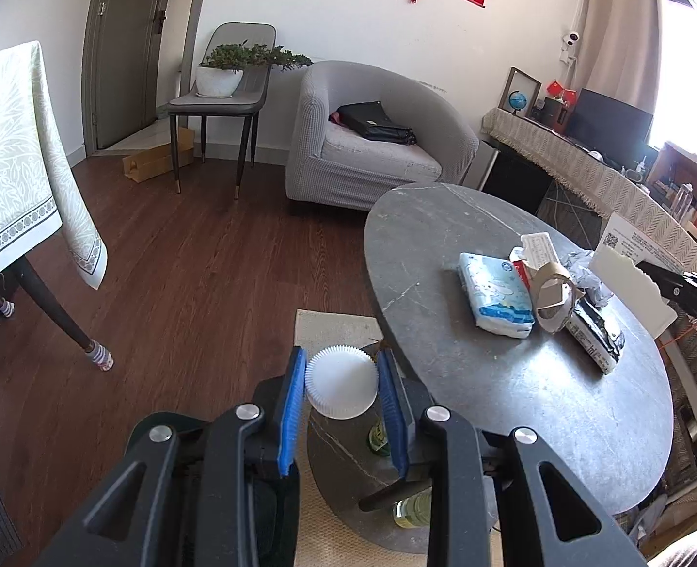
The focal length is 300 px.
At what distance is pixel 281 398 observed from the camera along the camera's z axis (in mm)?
86

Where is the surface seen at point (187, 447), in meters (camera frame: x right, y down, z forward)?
(-0.045, 0.046, 0.066)

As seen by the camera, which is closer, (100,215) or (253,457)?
(253,457)

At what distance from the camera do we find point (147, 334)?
2.159ft

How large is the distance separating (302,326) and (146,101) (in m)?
2.456

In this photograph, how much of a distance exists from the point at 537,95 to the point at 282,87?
5.048 ft

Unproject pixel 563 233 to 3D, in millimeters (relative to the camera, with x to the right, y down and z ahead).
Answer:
(1262, -287, 1391)

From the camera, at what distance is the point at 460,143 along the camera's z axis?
1.009 meters

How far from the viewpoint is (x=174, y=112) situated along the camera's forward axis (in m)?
0.932

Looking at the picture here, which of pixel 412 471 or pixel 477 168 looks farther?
pixel 477 168

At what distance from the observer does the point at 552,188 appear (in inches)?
57.52

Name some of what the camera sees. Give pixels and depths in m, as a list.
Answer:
- white fluted cup [341,381]: 0.116 m
- tissue pack [497,294]: 0.205 m

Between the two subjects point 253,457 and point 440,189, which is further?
point 440,189

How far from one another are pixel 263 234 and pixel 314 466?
0.867 metres

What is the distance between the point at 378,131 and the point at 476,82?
834 mm

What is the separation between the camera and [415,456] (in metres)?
0.069

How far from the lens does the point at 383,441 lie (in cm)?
42.8

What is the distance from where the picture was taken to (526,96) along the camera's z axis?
4.315 feet
